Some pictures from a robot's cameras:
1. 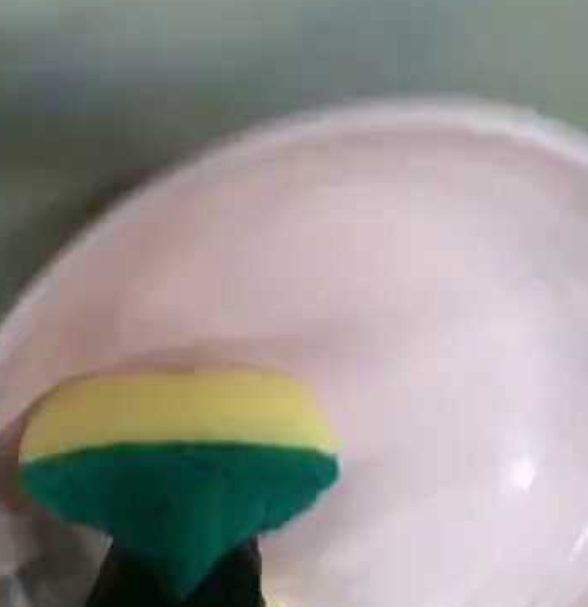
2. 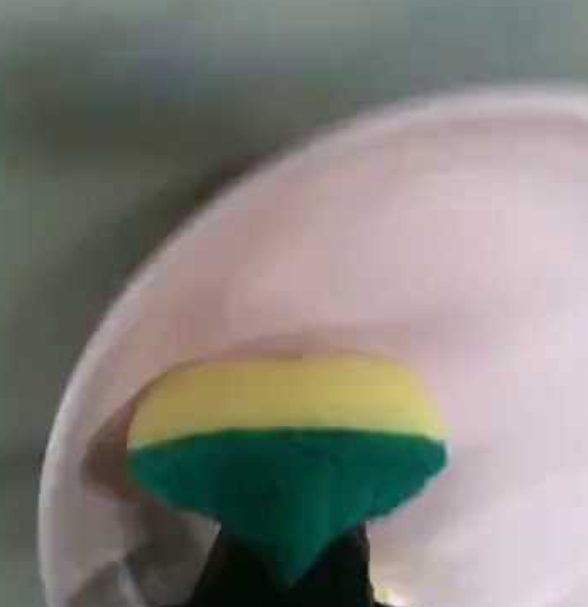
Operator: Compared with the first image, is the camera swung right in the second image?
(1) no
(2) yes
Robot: (1) no
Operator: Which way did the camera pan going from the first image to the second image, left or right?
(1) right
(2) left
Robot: (2) left
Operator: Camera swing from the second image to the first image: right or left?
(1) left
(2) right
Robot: (2) right
